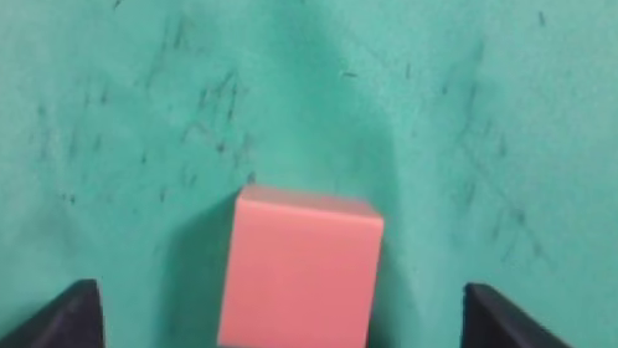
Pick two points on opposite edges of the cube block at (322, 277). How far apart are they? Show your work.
Real size ~ 3.0 cm
Edge pixels: (227, 264), (375, 285)
Size in the image = sqrt((375 - 227)**2 + (285 - 264)**2) = 149 px
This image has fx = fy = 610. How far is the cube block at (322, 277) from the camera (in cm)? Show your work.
Distance = focal length * real size / size in the image = 610 * 3.0 / 149 = 12.3 cm
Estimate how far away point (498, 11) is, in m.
0.152
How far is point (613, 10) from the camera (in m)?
0.153
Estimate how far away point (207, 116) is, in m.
0.151
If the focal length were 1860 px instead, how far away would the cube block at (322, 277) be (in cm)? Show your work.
Distance = focal length * real size / size in the image = 1860 * 3.0 / 149 = 37.4 cm
